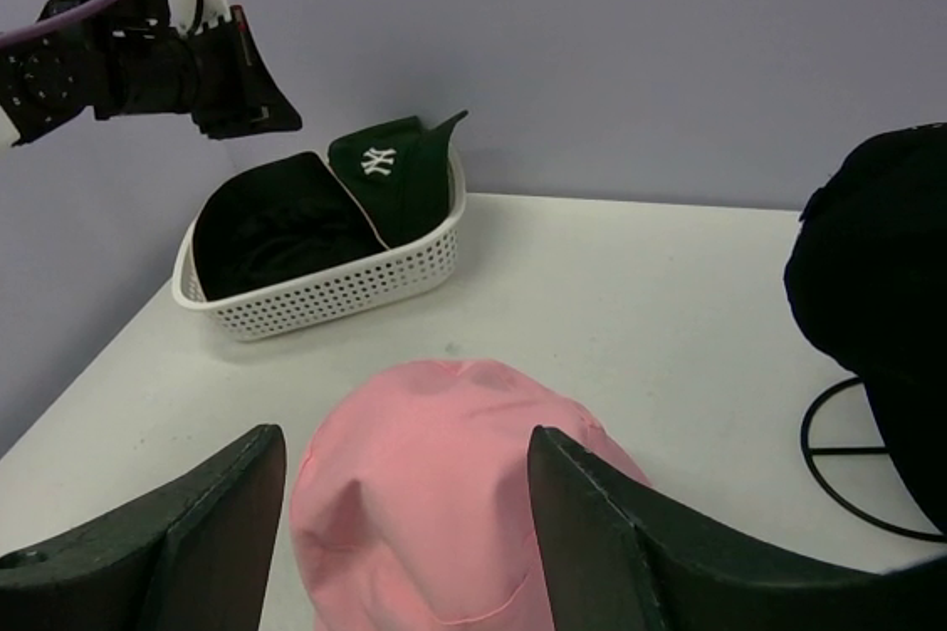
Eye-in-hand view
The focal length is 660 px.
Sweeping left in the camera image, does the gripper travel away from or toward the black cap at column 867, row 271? away from
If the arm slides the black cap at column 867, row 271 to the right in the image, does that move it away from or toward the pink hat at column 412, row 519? away from
